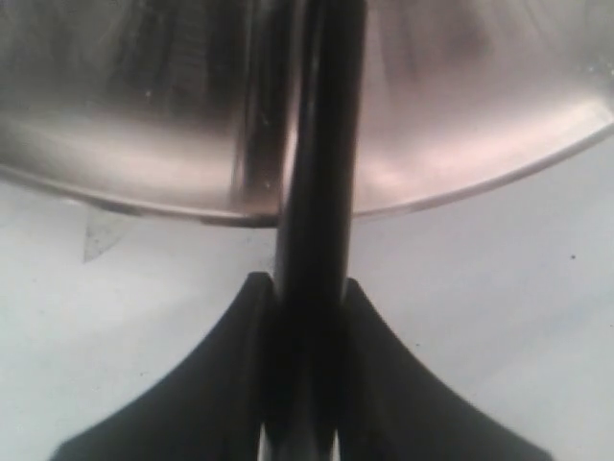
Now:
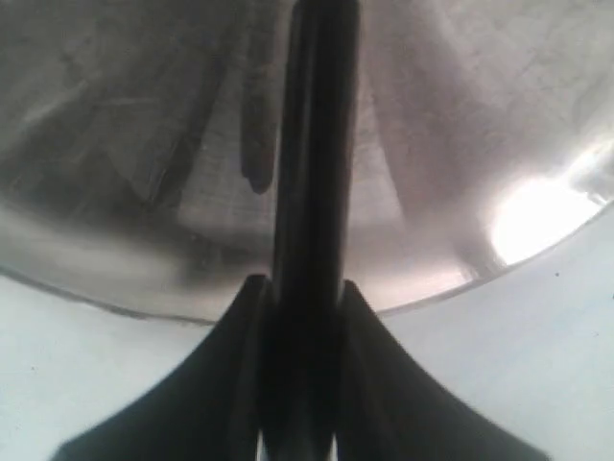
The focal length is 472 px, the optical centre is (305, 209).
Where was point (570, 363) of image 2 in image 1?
[576, 350]
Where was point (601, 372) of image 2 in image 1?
[608, 361]
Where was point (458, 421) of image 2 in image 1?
on the gripper
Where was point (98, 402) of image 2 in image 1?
[19, 373]
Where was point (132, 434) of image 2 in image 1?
on the gripper
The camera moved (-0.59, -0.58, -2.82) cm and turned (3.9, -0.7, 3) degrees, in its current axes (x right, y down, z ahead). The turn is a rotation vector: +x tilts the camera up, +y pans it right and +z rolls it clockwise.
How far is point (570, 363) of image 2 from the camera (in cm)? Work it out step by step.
In image 1: (576, 350)
Lens distortion: small
Corrected for the turn = (576, 350) rotated by (-3.9, 0.7, -3) degrees = (598, 372)
Parallax in x = 598 - 570 = 28 px
Pixels from centre = 598 - 305 = 293 px
Depth = (focal length * move right - pixels from centre * move ahead) / parallax = (472 * (-0.59) - 293 * (-2.82)) / 28 = (-278.48 - (-826.26)) / 28 = 547.78 / 28 = 19.6 cm
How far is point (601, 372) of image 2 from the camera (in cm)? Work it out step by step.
In image 1: (608, 361)
Lens distortion: small
Corrected for the turn = (608, 361) rotated by (-3.9, 0.7, -3) degrees = (632, 382)
Parallax in x = 632 - 601 = 31 px
Pixels from centre = 632 - 305 = 327 px
Depth = (focal length * move right - pixels from centre * move ahead) / parallax = (472 * (-0.59) - 327 * (-2.82)) / 31 = (-278.48 - (-922.14)) / 31 = 643.66 / 31 = 20.8 cm
